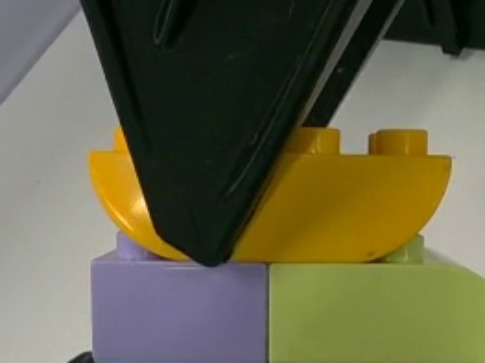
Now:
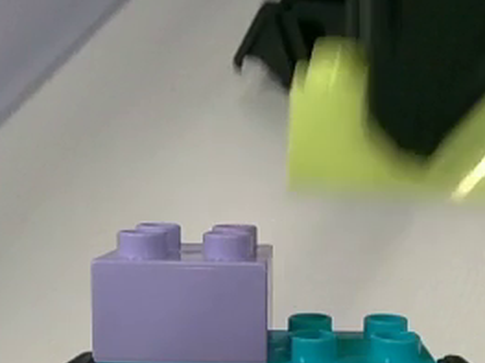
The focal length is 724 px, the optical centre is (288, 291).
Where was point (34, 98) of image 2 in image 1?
[42, 64]
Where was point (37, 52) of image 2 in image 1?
[43, 17]
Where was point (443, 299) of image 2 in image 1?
[454, 231]
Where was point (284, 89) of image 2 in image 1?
hidden
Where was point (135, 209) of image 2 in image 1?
hidden
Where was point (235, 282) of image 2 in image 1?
moved
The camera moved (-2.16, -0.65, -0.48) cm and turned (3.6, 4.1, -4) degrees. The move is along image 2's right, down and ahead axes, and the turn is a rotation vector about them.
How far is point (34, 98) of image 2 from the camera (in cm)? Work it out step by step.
Match in image 1: (42, 64)
Lens distortion: small
Without the rotation = (42, 64) rotated by (-3.6, -4.1, 4) degrees = (3, 89)
Shift in x = 3 - 34 = -31 px
Pixels from centre = 3 - 288 = -285 px
Depth = (focal length * move right - pixels from centre * move ahead) / shift = (724 * (-2.16) - (-285) * (-0.48)) / (-31) = (-1563.84 - 136.8) / (-31) = -1700.64 / (-31) = 54.9 cm
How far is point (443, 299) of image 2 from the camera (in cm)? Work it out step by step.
Match in image 1: (454, 231)
Lens distortion: small
Without the rotation = (454, 231) rotated by (-3.6, -4.1, 4) degrees = (402, 287)
Shift in x = 402 - 443 = -41 px
Pixels from centre = 402 - 288 = 114 px
Depth = (focal length * move right - pixels from centre * move ahead) / shift = (724 * (-2.16) - 114 * (-0.48)) / (-41) = (-1563.84 - (-54.72)) / (-41) = -1509.12 / (-41) = 36.8 cm
